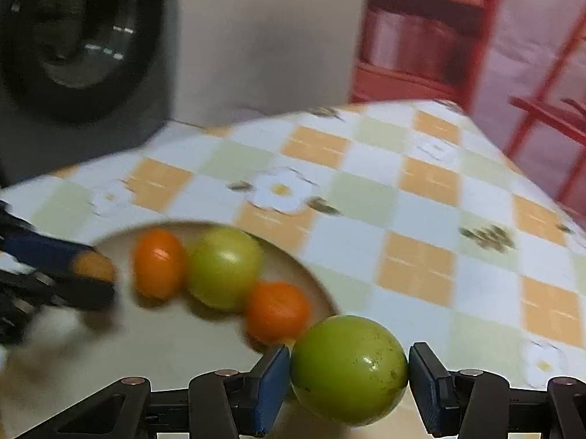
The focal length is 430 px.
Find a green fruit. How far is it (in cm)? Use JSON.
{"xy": [349, 369], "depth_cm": 12.3}
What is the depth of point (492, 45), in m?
0.61
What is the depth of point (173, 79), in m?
1.23
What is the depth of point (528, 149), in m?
0.72
